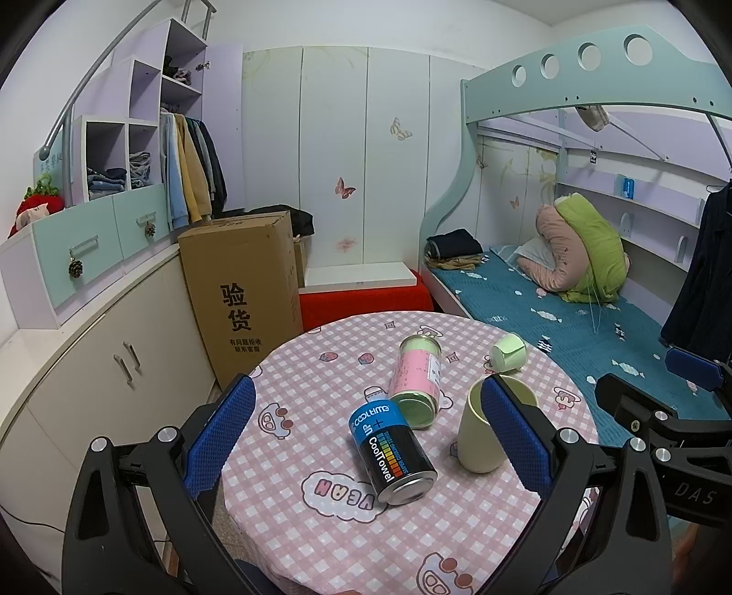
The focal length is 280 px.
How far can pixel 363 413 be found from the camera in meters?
0.30

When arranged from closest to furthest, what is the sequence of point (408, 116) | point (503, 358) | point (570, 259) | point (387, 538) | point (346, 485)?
point (387, 538), point (346, 485), point (503, 358), point (570, 259), point (408, 116)

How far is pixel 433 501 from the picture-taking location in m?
0.25

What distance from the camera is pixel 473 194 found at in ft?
5.77

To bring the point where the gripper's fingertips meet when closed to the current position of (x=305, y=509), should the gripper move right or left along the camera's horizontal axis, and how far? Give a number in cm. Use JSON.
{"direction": "left", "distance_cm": 6.6}

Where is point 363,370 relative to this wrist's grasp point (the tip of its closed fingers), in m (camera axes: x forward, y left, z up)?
(0.336, 0.004, -0.088)

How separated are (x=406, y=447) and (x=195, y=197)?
1334 millimetres

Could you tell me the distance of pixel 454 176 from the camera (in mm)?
1698

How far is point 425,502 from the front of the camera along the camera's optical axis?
250 millimetres

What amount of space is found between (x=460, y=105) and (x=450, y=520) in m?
2.03

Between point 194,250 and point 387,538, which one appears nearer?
point 387,538

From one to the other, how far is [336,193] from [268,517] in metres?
1.70

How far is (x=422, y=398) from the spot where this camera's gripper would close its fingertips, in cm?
22.5

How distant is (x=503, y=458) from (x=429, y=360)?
0.17m

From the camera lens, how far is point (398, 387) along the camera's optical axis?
13.50 inches

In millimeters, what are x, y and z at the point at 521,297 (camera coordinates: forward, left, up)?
(1335, -817, 2)

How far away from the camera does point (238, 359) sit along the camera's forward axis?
4.051 feet

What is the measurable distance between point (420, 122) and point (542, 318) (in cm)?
135.2

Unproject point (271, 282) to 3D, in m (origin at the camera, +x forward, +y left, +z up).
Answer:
(1.090, 0.377, 0.064)

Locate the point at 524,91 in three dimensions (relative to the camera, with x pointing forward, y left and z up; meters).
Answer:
(0.878, -0.723, 0.944)

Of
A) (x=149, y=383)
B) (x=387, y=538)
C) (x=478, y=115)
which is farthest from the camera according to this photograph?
(x=478, y=115)

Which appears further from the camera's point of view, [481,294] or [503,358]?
[481,294]

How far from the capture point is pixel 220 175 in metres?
1.34

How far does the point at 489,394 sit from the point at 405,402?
25.0cm

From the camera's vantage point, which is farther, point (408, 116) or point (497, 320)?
point (408, 116)

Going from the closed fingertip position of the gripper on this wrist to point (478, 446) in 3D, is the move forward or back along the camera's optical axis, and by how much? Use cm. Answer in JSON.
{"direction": "forward", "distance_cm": 11.9}

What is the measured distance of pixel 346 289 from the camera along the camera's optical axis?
1.60 metres
